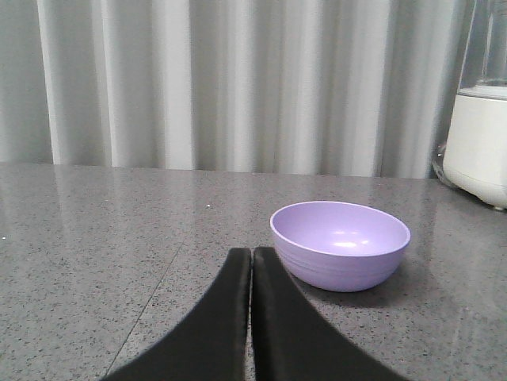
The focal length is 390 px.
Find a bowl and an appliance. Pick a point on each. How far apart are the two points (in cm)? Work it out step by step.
Bowl: at (341, 246), depth ≈ 43.7 cm
Appliance: at (476, 150), depth ≈ 61.1 cm
Offset across the image ≈ 27.3 cm
Depth offset = 61.1 − 43.7 = 17.4 cm
Straight-line distance = √(offset across the image² + depth offset²) = √(27.3² + 17.4²) = 32.4 cm
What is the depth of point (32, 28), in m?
0.79
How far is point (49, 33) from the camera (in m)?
0.76
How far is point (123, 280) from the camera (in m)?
0.40
